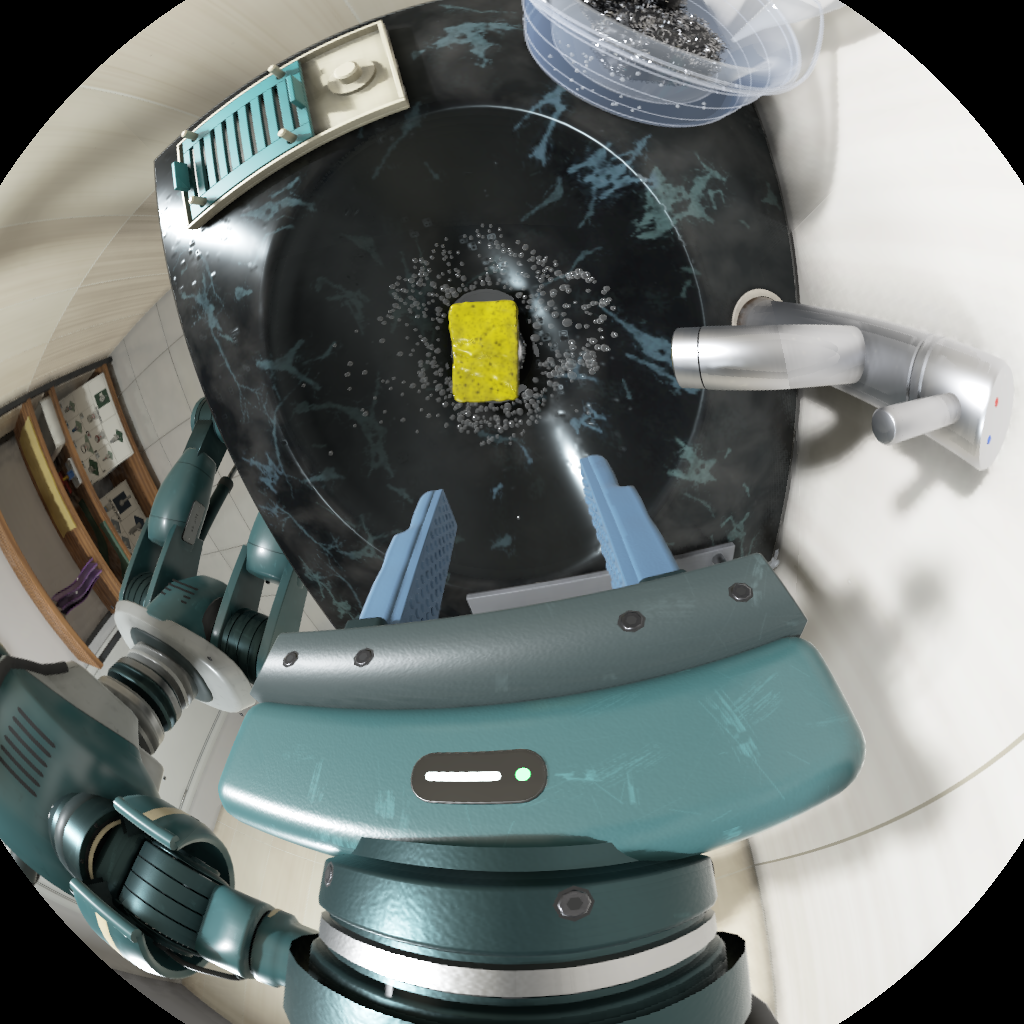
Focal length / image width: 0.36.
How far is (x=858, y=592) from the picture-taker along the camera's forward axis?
177 mm

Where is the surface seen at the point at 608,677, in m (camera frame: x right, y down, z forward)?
(0.014, 0.025, 0.050)

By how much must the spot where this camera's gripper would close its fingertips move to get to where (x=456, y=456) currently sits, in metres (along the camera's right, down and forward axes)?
(-0.052, -0.043, 0.176)

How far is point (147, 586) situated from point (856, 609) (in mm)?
899

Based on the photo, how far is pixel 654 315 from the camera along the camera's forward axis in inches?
8.81

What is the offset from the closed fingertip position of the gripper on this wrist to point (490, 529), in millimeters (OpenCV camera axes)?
(-20, 23, 172)

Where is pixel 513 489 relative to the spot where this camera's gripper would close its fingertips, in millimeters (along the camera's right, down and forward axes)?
(0, -13, 180)

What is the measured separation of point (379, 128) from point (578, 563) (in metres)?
0.358

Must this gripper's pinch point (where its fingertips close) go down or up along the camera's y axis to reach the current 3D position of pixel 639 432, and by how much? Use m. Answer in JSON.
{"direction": "up", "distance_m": 0.056}

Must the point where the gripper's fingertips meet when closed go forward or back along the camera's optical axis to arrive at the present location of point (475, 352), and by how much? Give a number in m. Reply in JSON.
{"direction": "forward", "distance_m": 0.119}

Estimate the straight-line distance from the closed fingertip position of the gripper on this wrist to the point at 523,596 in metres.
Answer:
0.170

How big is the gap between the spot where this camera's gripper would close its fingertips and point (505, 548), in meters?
0.172

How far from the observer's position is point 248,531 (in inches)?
50.70

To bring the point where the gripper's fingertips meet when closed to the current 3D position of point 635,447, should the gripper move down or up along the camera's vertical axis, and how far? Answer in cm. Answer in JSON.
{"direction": "up", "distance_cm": 4.4}

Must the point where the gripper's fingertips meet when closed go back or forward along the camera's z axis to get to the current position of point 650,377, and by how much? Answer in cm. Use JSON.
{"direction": "forward", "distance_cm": 10.1}

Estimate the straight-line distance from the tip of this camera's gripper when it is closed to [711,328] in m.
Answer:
0.107

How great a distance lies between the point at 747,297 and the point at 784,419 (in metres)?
0.101

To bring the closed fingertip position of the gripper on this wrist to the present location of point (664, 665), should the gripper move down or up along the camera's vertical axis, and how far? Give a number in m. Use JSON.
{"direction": "down", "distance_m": 0.031}

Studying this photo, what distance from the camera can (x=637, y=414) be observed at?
27.3 centimetres

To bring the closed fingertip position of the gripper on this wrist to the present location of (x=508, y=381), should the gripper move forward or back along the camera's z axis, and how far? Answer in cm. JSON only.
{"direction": "forward", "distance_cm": 13.1}
